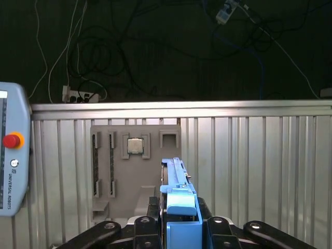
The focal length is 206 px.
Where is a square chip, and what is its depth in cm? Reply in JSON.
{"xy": [135, 146], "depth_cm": 45.8}
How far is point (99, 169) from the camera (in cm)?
47.2
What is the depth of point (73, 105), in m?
0.47
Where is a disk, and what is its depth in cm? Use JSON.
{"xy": [176, 178], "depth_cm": 17.2}
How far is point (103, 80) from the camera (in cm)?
130.3
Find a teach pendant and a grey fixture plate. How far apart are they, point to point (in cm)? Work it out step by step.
Teach pendant: at (10, 160), depth: about 44.2 cm
Grey fixture plate: at (106, 171), depth: about 47.1 cm
Difference across the image: about 20.4 cm
Depth difference = 47.1 - 44.2 = 2.9 cm
Distance = sqrt(difference across the image^2 + depth difference^2) = sqrt(20.4^2 + 2.9^2) = 20.6 cm
